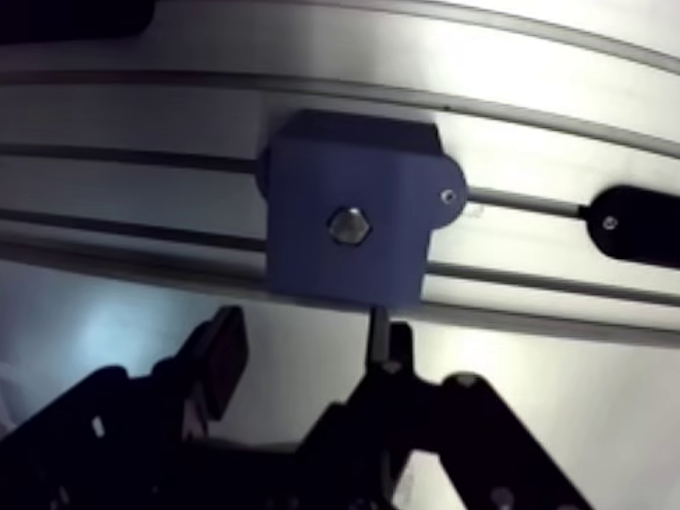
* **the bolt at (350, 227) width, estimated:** 2 cm.
